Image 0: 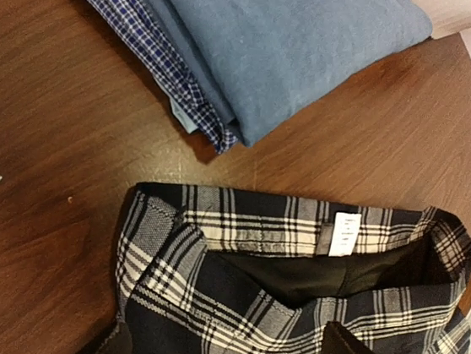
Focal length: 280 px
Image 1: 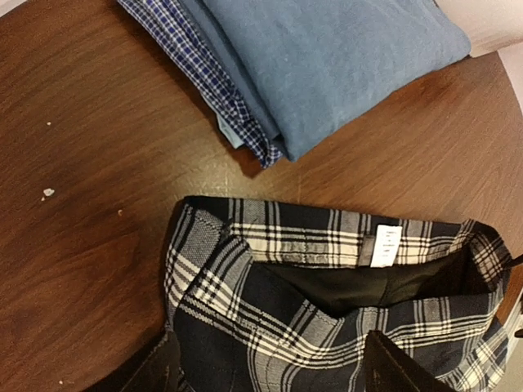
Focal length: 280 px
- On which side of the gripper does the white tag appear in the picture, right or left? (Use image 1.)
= right
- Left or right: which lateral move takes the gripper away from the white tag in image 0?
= left
